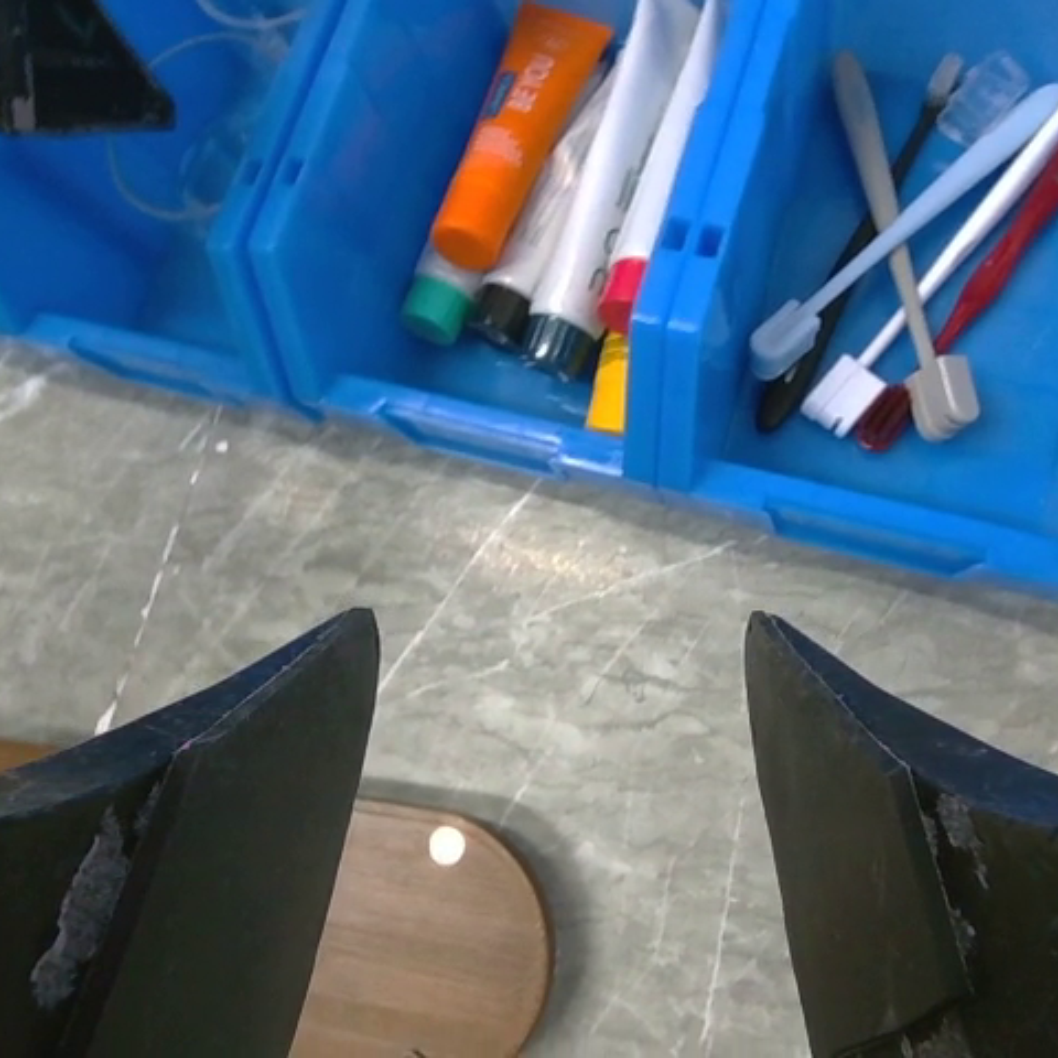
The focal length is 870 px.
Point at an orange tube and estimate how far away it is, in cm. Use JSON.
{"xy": [554, 54], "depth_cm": 39.3}
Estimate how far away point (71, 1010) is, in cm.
6.8
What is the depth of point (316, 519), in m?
0.396
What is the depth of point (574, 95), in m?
0.390
